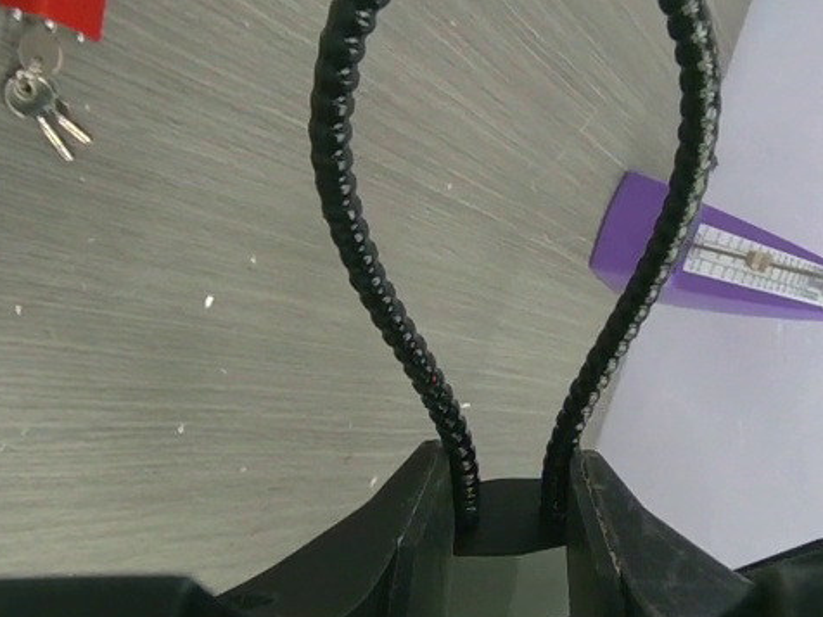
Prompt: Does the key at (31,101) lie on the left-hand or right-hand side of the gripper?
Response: left

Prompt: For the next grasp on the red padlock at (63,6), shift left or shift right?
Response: left

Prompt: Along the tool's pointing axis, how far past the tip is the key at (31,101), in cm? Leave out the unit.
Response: 15.4

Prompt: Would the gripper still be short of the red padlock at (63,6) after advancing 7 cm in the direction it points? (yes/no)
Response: Yes.

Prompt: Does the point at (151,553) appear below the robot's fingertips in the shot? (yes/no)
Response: Yes.

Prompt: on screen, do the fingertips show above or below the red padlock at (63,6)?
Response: Below.

